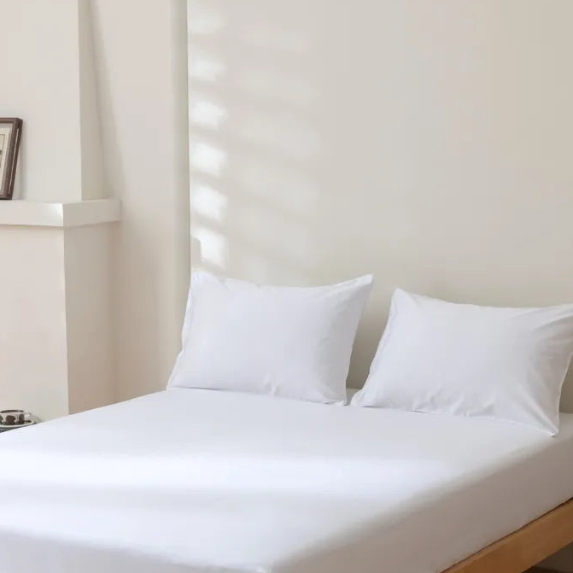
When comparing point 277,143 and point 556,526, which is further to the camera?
point 277,143

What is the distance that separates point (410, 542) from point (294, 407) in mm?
1220

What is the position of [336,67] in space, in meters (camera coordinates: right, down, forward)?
(0.18, -0.80, 4.91)

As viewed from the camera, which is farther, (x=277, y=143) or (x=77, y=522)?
(x=277, y=143)

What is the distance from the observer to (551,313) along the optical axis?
170 inches

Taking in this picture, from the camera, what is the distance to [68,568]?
3078mm

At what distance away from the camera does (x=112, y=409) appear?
4527 millimetres

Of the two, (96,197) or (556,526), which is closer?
(556,526)

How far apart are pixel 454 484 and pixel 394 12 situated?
194 centimetres

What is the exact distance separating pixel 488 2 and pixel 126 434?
6.29 feet

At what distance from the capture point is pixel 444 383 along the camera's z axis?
4.31m

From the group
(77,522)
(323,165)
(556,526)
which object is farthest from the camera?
(323,165)

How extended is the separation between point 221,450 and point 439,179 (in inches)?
56.4

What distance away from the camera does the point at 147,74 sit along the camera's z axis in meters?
5.32

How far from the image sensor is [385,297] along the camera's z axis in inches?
193

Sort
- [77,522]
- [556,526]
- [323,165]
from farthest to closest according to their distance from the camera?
[323,165]
[556,526]
[77,522]

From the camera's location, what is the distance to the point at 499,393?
13.9 feet

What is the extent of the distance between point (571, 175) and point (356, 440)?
48.5 inches

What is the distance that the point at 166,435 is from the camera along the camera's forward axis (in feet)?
13.4

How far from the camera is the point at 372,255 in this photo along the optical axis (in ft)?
16.1

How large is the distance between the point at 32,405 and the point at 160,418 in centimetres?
117

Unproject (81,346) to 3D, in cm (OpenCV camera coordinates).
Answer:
(-83, 24, 531)

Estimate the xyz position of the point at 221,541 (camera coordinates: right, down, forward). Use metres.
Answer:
(-0.15, 0.58, 3.00)
